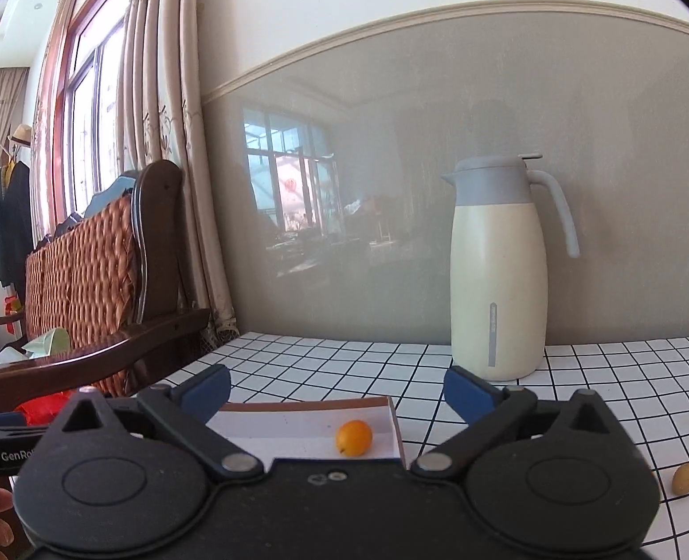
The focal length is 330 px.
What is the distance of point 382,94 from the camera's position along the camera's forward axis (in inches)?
19.48

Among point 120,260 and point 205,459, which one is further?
point 120,260

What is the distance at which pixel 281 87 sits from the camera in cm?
57.1

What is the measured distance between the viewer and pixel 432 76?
0.45 metres

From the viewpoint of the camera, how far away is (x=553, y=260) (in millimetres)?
430

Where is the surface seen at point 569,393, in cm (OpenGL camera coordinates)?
(26.3, -13.0, -30.5)

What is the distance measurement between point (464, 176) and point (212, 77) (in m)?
0.66

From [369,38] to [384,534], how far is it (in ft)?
2.10

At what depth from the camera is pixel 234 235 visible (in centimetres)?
69.6

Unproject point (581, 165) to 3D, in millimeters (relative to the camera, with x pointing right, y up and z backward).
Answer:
(354, 174, -382)

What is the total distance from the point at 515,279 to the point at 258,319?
0.54 meters

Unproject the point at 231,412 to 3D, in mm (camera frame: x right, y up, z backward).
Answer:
(-119, -139, -315)

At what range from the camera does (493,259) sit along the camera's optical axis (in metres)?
0.35

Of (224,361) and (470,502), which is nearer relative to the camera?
(470,502)

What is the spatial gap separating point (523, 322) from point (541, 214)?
184 millimetres

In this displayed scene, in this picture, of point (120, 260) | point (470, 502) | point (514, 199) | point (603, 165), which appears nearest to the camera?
point (470, 502)

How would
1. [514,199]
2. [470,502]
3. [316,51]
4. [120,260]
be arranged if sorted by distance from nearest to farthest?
[470,502] → [514,199] → [316,51] → [120,260]

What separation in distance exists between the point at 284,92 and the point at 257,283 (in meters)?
0.40

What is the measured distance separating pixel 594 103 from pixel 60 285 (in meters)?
1.49

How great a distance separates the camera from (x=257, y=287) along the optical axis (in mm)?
694

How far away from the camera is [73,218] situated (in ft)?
2.93

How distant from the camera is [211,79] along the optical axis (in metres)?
0.65
